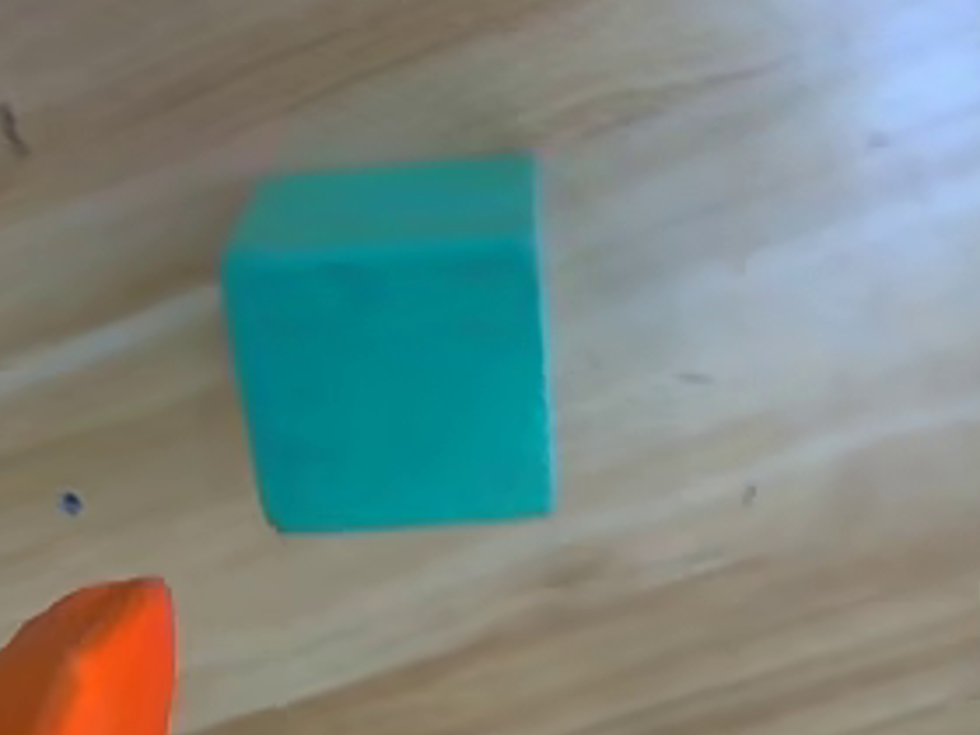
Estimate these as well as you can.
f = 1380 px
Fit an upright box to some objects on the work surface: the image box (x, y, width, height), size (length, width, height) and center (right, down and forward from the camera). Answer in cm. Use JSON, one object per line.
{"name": "teal cube", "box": [224, 154, 329, 378], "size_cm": [4.0, 4.0, 4.2], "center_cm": [-1.2, -0.6, 19.9]}

